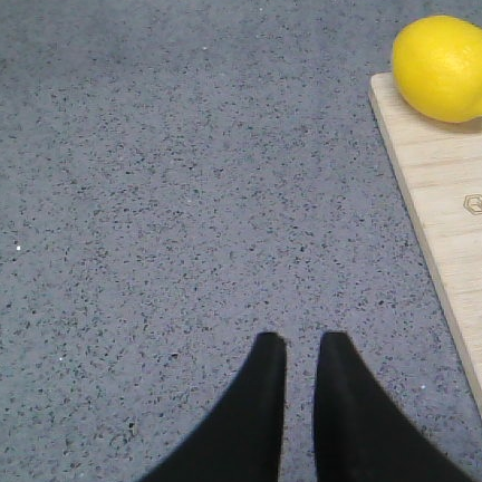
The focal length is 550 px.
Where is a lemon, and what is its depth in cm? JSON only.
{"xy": [447, 61], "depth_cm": 35.8}
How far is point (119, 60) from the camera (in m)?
0.474
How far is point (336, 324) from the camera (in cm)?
32.7
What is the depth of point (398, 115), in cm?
40.7
